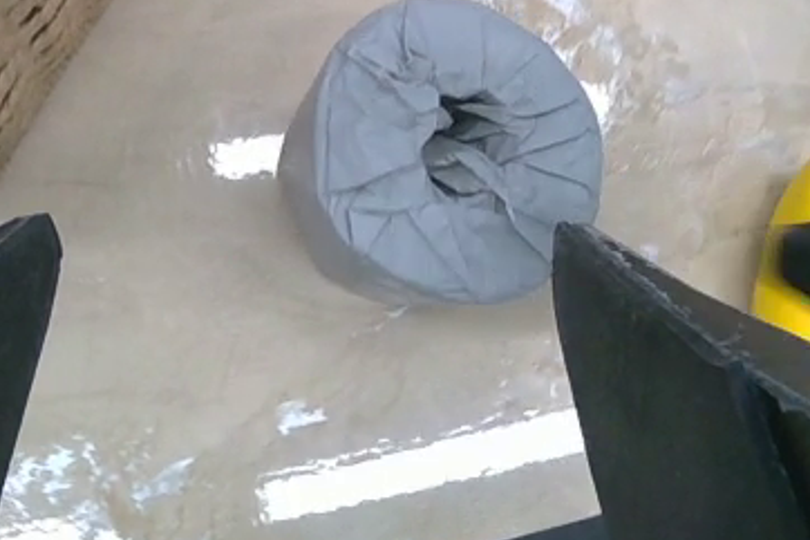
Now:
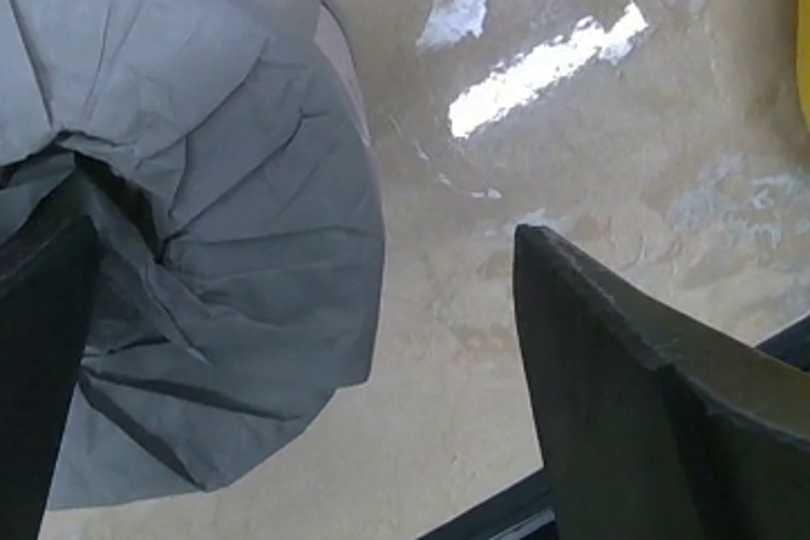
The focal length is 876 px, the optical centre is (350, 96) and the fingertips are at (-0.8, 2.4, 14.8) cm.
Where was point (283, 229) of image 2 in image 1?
[562, 173]
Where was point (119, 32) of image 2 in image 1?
[523, 63]
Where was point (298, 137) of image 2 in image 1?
[582, 138]
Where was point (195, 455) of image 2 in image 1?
[478, 274]
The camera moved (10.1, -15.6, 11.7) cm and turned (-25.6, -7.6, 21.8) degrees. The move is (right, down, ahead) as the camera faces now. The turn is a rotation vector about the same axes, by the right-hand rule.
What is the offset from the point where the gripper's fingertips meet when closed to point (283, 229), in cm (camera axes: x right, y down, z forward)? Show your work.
Same point in image 1: (562, 173)
Lens distortion: small
With the camera's turn undone = (562, 173) rotated by (25.6, 7.6, -21.8) degrees = (648, -354)
Parallax in y = -354 − 229 = -583 px
Pixels from centre = -354 − 96 = -450 px
Depth = (focal length × move down − pixels from centre × move ahead) / parallax = (876 × (-15.6) − (-450) × 11.7) / (-583) = (-13665.6 − (-5265)) / (-583) = -8400.6 / (-583) = 14.4 cm
Right of the camera = (x − centre x) × depth / focal length = (283 − 350) × 14.4 / 876 = -1.1 cm
Down from the camera = (y − centre y) × depth / focal length = (229 − 96) × 14.4 / 876 = 2.2 cm
Offset = (right, down, depth) − fingertips = (-1.1, 2.2, 14.4) − (-0.8, 2.4, 14.8) = (-0.3, -0.2, -0.4) cm
Between the fingers? yes
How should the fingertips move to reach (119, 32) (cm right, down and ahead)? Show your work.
Same point in image 1: (523, 63)
Lens distortion: small
With the camera's turn undone = (523, 63) rotated by (25.6, 7.6, -21.8) degrees = (569, -469)
Parallax in y = -469 − 32 = -501 px
Pixels from centre = -469 − 96 = -565 px
Depth = (focal length × move down − pixels from centre × move ahead) / parallax = (876 × (-15.6) − (-565) × 11.7) / (-501) = (-13665.6 − (-6610.5)) / (-501) = -7055.1 / (-501) = 14.1 cm
Right of the camera = (x − centre x) × depth / focal length = (119 − 350) × 14.1 / 876 = -3.7 cm
Down from the camera = (y − centre y) × depth / focal length = (32 − 96) × 14.1 / 876 = -1.0 cm
Offset = (right, down, depth) − fingertips = (-3.7, -1.0, 14.1) − (-0.8, 2.4, 14.8) = (-2.9, -3.4, -0.7) cm
Between the fingers? no
